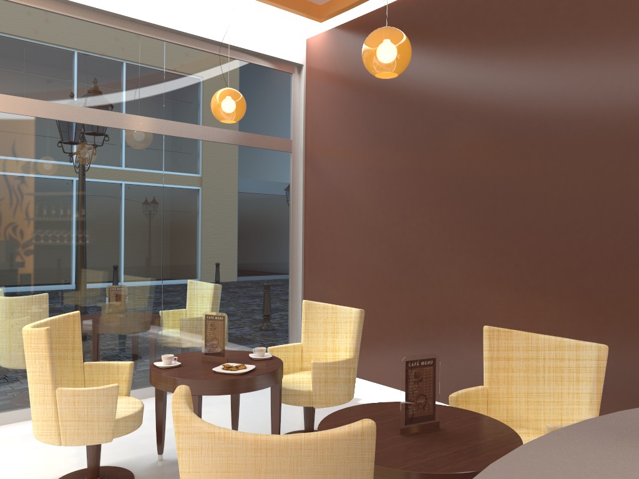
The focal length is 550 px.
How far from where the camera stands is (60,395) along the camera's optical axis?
3042mm

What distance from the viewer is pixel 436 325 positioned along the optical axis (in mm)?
4863

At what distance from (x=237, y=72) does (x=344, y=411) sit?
4.20 metres

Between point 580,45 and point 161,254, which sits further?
point 161,254

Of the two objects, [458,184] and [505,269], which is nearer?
[505,269]

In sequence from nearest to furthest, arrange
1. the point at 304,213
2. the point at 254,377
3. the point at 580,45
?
1. the point at 254,377
2. the point at 580,45
3. the point at 304,213

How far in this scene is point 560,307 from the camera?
3.89 meters

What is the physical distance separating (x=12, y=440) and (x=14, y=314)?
986mm

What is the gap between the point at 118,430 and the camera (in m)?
3.21

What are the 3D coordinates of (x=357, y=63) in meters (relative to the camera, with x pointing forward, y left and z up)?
(5.68, -0.39, 1.80)

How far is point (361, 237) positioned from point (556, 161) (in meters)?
2.17

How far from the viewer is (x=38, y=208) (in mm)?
4588

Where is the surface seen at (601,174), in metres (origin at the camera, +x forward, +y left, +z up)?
(3.64, -1.85, 0.43)

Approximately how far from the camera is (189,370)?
11.5 feet

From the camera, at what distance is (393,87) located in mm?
5294

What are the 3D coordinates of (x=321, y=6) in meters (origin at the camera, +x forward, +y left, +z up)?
(5.86, -0.02, 2.47)

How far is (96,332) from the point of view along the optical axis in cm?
491

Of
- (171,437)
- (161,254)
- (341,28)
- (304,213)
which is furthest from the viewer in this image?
(304,213)

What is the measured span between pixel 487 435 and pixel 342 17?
479cm

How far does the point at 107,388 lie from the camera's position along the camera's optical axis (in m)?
3.10

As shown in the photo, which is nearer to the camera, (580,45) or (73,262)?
(580,45)

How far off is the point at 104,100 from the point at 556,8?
12.3 ft

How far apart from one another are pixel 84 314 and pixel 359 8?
397 centimetres
